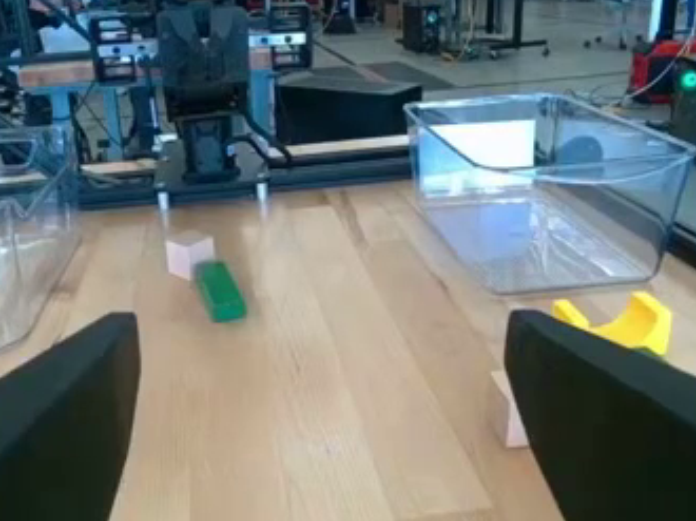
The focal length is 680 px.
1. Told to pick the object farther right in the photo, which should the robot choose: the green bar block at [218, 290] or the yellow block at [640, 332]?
the yellow block
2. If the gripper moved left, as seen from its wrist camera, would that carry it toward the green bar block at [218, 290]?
yes
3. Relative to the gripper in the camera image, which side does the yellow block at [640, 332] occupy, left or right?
right
